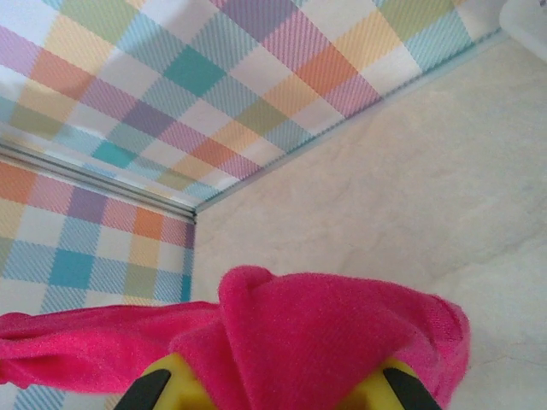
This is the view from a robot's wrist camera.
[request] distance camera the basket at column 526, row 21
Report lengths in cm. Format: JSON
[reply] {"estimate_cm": 42.4}
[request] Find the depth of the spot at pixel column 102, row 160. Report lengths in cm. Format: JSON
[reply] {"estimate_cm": 85.7}
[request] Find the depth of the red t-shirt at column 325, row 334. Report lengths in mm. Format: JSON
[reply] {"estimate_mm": 76}
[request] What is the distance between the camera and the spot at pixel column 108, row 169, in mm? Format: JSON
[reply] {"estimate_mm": 897}
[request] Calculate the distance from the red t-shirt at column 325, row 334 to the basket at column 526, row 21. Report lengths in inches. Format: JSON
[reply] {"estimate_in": 21.2}
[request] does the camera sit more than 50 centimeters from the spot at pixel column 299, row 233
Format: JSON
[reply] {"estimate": true}
